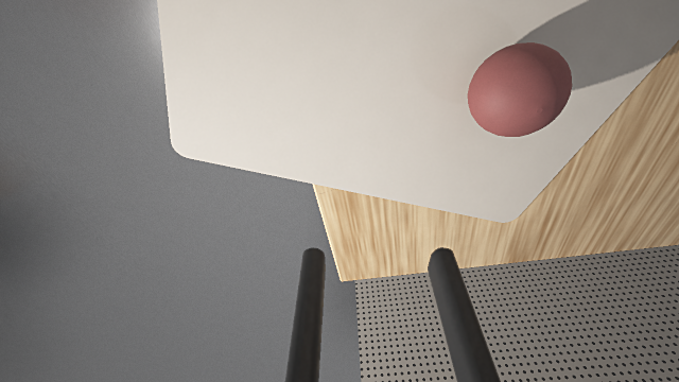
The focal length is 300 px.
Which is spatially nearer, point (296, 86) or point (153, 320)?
point (296, 86)

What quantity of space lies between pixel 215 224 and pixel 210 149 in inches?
49.62

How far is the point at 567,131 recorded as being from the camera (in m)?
0.239

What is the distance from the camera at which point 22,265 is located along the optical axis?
62.05 inches

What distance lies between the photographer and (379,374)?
0.535 metres

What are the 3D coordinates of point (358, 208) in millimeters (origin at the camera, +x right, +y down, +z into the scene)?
(18, 17, 291)

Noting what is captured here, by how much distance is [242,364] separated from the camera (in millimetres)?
2424

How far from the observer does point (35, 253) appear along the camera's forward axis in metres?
1.512

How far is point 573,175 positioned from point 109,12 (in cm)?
116.0

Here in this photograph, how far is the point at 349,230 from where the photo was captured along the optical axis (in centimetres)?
31.1

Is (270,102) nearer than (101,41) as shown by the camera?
Yes

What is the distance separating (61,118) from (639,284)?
1704 millimetres

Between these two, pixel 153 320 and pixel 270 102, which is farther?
pixel 153 320

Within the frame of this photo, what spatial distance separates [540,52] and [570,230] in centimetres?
23.5

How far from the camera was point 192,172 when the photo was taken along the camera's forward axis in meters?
1.206

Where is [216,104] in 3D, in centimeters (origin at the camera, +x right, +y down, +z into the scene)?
(-9.2, -6.5, 22.1)

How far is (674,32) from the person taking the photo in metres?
0.194
